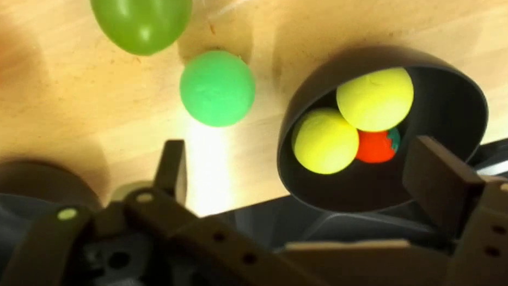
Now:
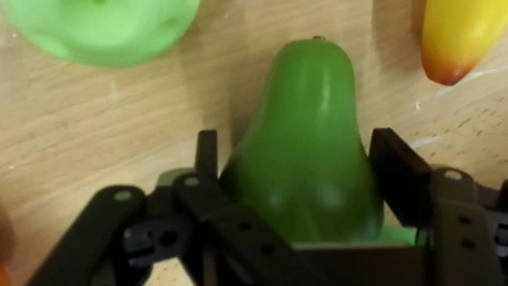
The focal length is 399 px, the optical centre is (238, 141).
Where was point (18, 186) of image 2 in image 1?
out of view
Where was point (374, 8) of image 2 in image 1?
out of view
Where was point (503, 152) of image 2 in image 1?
[302, 9]
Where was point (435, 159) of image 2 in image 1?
[257, 9]
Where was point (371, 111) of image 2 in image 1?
out of view
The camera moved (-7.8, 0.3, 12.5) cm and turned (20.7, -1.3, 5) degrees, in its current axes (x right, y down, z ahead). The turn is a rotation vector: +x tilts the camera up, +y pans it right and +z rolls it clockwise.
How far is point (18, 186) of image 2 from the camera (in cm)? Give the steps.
Same point in image 1: out of view, so can't triangulate
Depth by eye ~ 18.1 cm
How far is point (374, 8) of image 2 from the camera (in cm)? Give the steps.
Same point in image 1: out of view, so can't triangulate
Depth by eye ~ 16.6 cm
